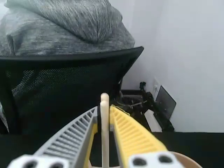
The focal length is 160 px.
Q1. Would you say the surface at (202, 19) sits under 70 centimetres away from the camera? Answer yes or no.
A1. no

